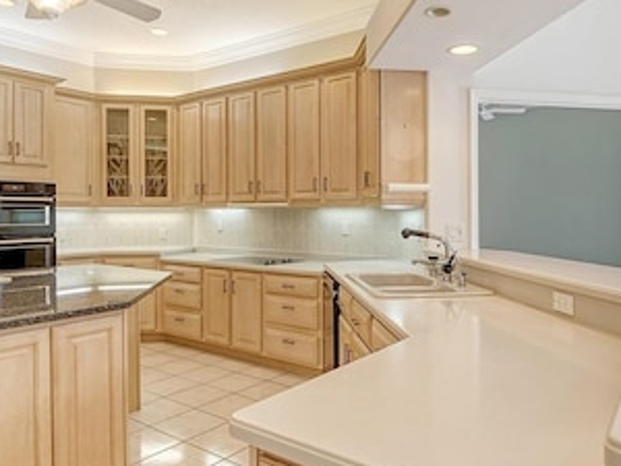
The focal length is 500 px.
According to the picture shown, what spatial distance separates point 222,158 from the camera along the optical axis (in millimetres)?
4806

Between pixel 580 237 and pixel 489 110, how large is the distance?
181 centimetres

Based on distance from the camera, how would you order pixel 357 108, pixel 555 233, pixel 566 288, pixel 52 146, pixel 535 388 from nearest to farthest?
pixel 535 388 → pixel 566 288 → pixel 357 108 → pixel 52 146 → pixel 555 233

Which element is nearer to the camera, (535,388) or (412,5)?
(535,388)

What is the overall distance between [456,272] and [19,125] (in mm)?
3848

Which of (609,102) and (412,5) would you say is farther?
(609,102)

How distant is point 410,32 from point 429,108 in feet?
3.72

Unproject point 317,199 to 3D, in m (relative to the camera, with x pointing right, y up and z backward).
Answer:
(0.08, 0.28, -4.11)

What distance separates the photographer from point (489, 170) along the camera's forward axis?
5645 mm

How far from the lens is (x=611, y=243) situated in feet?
17.9

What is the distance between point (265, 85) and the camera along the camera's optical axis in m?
4.37

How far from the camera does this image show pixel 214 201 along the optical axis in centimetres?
490

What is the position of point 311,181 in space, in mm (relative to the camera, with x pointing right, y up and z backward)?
(26, 440, -4127)

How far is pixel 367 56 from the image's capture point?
3.31 meters

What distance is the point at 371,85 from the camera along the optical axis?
3.65 meters

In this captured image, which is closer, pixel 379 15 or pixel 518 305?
pixel 518 305

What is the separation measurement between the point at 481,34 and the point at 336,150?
63.0 inches

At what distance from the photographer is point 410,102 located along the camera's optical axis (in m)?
3.66

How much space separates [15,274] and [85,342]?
124cm

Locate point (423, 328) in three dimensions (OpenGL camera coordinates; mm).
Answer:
(411, -334, -1794)

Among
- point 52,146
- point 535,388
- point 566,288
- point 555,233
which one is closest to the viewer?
point 535,388

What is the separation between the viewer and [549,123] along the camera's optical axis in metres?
5.52

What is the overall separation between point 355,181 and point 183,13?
2.07 meters
